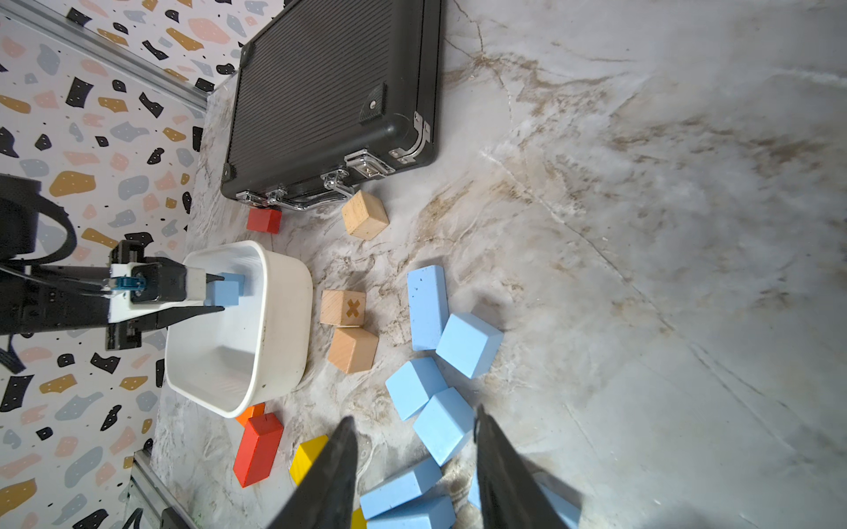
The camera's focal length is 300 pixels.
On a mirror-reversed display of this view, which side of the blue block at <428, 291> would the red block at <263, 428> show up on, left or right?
right
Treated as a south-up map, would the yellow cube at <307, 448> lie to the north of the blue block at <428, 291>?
yes
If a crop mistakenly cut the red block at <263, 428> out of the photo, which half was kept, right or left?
right
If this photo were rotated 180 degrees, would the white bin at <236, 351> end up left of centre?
no
